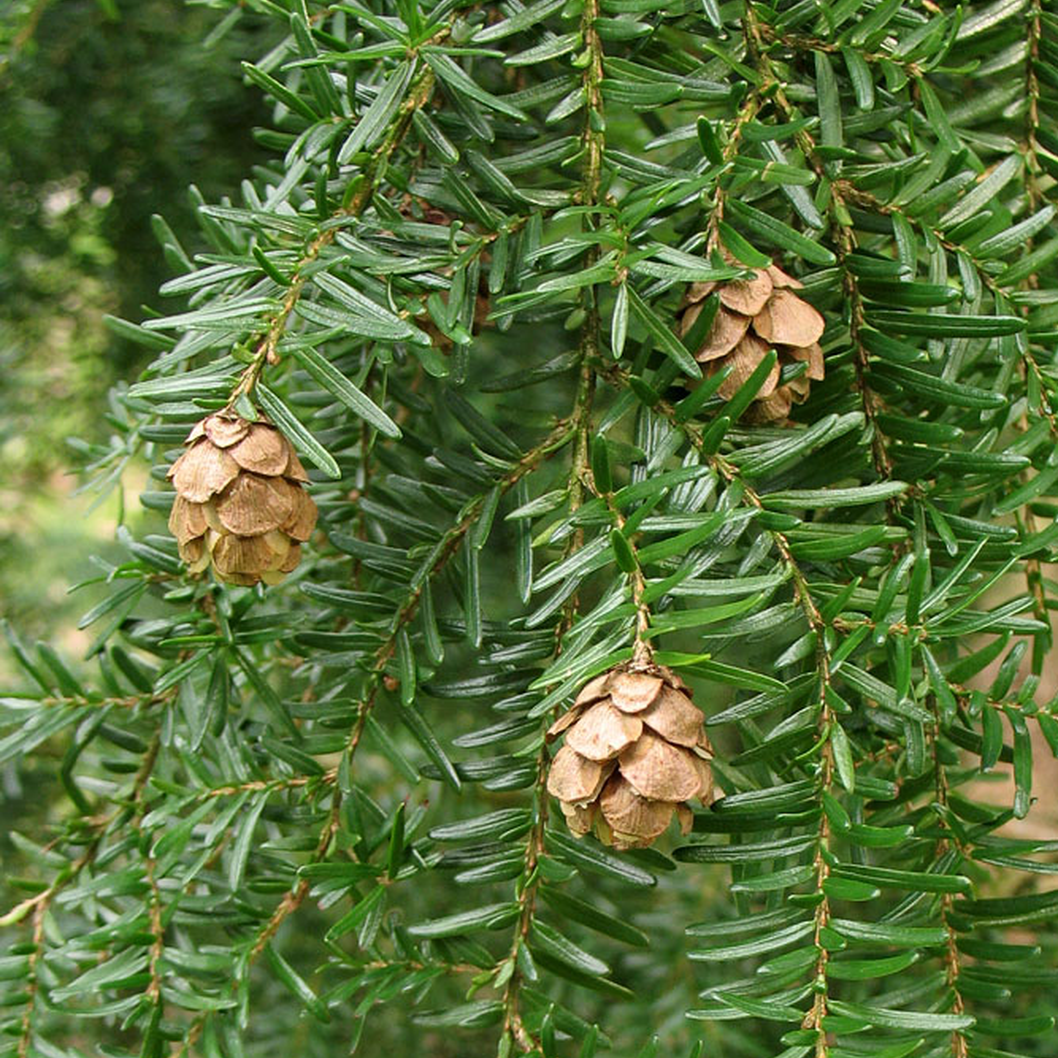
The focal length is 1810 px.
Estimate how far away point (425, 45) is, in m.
0.230
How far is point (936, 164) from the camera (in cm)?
24.0
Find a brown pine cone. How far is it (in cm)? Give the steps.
Position in the image: (632, 757)
Edge pixels: (609, 844), (654, 665)
Apparent span = √((654 - 609)² + (844 - 665)²) = 185 px
Real span ≈ 2.2 cm
Depth = focal length · real span / apparent span = 1810 · 2.2 / 185 = 21.5 cm
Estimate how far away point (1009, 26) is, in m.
0.268
